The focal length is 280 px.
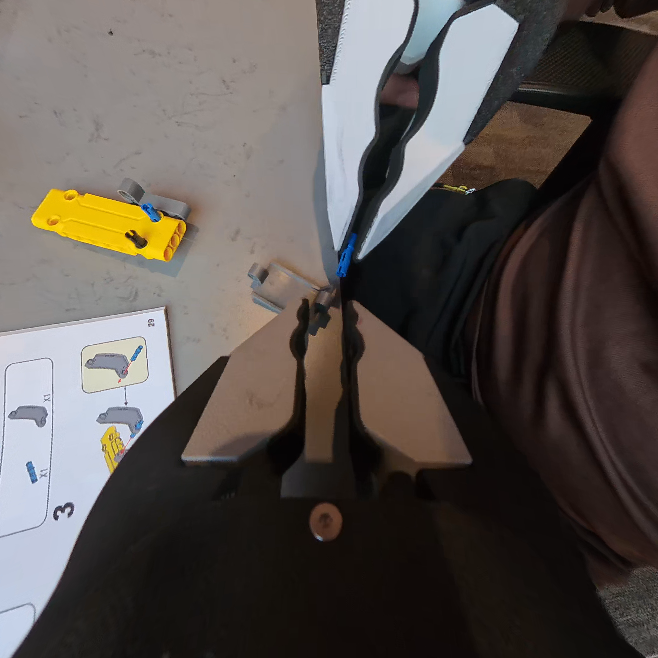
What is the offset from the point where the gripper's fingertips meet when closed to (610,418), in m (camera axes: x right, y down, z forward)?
(0.172, 0.070, 0.016)

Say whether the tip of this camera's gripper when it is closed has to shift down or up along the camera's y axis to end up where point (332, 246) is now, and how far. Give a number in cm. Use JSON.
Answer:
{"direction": "up", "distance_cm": 3.5}

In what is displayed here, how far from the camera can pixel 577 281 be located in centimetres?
18.7

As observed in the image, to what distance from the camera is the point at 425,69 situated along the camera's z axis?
113mm

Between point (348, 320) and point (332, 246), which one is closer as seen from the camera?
point (348, 320)

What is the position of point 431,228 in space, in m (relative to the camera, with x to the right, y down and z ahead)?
(0.108, -0.105, 0.289)

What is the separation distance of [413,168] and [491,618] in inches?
5.31

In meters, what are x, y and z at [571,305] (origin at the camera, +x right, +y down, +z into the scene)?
(0.164, -0.016, 0.187)

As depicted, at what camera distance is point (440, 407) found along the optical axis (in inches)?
3.01

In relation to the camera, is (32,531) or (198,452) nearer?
(198,452)

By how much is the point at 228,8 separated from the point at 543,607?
13.42 inches

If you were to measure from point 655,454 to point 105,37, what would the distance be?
0.422m

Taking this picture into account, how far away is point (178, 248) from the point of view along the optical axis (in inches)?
6.07

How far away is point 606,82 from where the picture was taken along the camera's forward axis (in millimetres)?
244

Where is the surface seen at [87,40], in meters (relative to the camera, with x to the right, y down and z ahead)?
(-0.157, -0.188, 0.180)

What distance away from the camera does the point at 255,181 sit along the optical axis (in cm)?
17.2

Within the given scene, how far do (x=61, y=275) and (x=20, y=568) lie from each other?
0.126 meters

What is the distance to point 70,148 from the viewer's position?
0.160m

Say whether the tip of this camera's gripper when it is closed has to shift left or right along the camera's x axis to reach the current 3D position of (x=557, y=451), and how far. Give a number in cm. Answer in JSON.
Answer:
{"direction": "right", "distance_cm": 16.3}

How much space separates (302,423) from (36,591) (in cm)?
12.9

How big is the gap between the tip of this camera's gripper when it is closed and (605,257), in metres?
0.183

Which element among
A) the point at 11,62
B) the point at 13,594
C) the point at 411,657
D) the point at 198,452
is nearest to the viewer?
the point at 411,657

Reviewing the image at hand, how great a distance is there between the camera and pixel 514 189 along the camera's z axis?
0.280 metres

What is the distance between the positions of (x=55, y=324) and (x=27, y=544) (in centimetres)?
9.3

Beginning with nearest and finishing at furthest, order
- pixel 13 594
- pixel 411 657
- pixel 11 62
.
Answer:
pixel 411 657 < pixel 13 594 < pixel 11 62

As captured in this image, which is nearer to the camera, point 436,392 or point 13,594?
point 436,392

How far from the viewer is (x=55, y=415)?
4.91 inches
